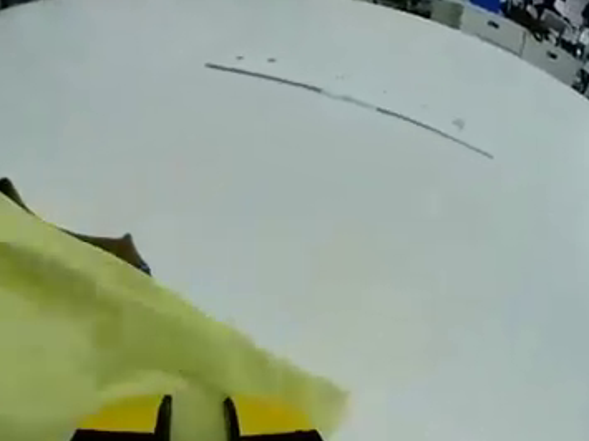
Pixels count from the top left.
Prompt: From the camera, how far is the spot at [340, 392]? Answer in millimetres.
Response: About 127 millimetres from the camera.

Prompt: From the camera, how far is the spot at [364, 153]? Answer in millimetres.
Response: About 243 millimetres from the camera.

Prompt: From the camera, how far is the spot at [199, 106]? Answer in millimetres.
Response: About 269 millimetres from the camera.

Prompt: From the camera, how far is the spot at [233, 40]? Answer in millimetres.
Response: About 401 millimetres from the camera.

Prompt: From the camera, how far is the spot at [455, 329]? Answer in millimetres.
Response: About 153 millimetres from the camera.

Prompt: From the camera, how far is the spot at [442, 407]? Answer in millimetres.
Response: About 126 millimetres from the camera.

